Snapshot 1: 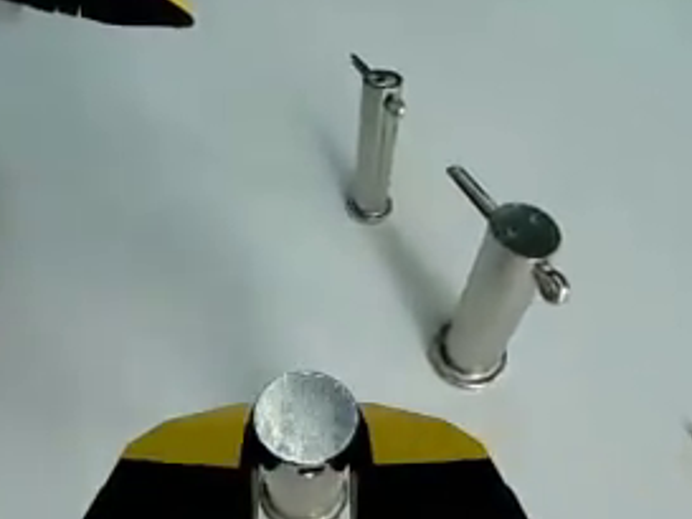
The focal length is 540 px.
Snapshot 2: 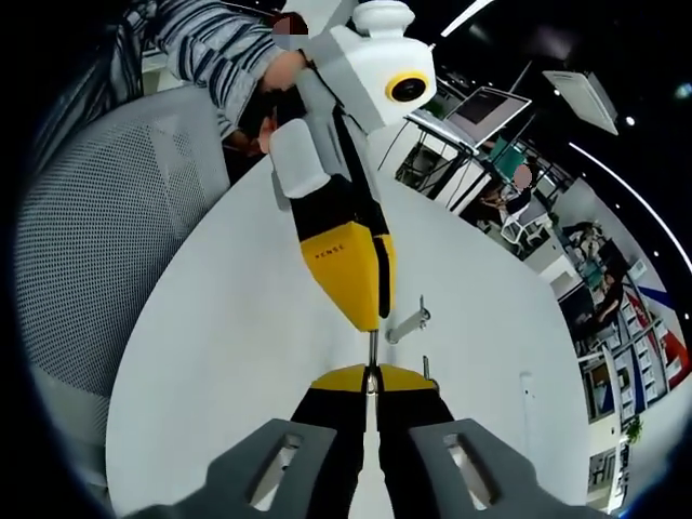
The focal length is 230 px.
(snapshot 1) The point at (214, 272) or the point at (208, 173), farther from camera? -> The point at (208, 173).
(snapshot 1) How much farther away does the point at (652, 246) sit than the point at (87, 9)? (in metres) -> 0.044 m.
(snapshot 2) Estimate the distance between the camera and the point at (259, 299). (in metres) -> 0.211 m.
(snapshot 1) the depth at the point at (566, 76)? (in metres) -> 0.300 m.
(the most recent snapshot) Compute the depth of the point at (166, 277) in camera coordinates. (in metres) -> 0.169 m.
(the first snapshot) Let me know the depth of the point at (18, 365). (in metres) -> 0.160 m.
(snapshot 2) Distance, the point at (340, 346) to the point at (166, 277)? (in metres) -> 0.195 m.
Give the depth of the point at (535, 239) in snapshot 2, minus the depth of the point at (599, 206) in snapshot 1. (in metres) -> 2.668 m.
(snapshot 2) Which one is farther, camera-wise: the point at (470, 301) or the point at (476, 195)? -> The point at (476, 195).
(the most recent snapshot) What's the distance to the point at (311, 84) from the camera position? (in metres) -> 0.087 m.
